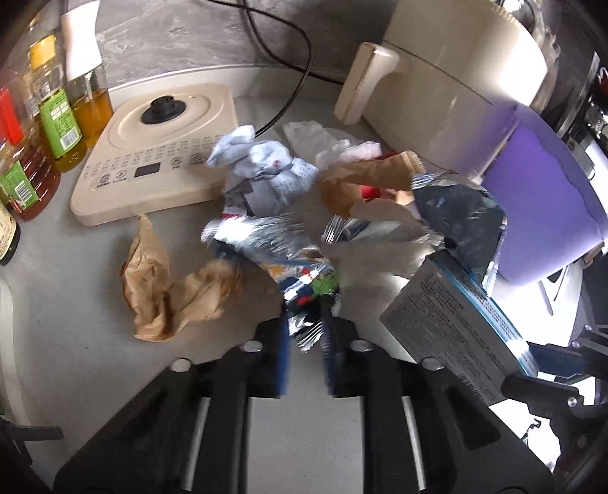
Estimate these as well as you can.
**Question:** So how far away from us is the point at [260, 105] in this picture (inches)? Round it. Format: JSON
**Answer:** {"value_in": 11}

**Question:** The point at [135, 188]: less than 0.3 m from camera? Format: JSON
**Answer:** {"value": true}

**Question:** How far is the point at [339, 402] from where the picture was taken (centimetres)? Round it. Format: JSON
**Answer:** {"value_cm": 12}

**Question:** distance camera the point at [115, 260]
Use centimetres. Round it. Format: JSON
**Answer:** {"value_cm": 14}

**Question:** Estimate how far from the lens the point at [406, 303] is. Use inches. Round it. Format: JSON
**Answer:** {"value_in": 5}

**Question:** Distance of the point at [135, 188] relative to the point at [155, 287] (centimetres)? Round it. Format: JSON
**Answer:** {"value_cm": 9}

